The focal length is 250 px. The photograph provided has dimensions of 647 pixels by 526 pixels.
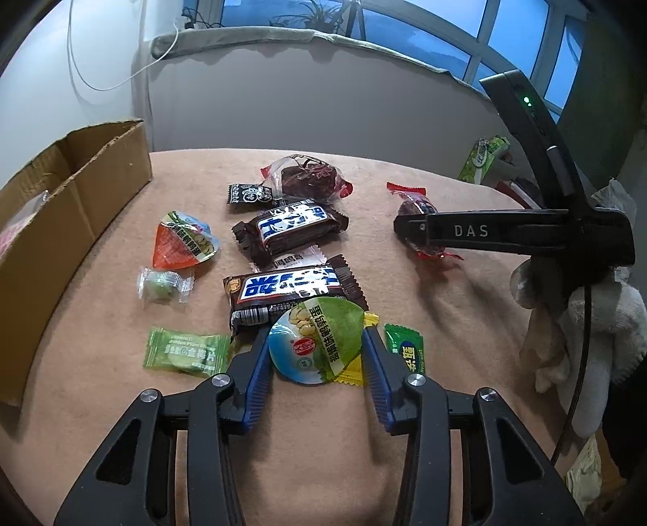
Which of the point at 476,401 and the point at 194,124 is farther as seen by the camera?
the point at 194,124

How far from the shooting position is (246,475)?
0.277ft

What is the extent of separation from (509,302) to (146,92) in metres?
0.898

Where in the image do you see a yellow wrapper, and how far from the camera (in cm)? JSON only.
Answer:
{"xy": [356, 368], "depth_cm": 12.5}

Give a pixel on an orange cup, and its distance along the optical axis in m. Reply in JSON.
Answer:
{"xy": [182, 243], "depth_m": 0.144}

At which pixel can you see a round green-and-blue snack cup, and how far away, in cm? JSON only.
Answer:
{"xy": [316, 342], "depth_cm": 11.6}

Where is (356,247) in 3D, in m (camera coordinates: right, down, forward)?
(0.031, -0.018, 0.202)

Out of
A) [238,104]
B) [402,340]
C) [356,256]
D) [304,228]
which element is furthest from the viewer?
[238,104]

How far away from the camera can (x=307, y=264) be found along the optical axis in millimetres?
169

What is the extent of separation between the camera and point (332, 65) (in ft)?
1.673

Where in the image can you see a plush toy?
[578,336]

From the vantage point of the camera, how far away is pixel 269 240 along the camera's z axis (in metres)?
0.161

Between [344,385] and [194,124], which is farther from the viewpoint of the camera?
[194,124]

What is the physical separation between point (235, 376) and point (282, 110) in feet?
2.361

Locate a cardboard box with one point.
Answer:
(77,211)

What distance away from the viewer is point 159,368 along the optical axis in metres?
0.109

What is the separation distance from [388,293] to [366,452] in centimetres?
11.2

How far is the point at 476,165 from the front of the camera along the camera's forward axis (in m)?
0.747

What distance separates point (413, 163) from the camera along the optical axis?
2.578ft

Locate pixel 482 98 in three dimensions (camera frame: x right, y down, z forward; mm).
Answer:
(575, -597, 574)

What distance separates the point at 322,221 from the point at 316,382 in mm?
112

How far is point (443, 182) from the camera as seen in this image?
324 mm
